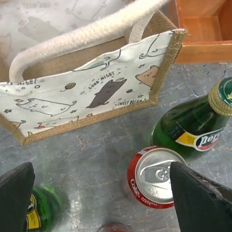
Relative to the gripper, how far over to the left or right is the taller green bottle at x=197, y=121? 3.5 inches to the right.
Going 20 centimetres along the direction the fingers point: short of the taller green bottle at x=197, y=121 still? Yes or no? No.
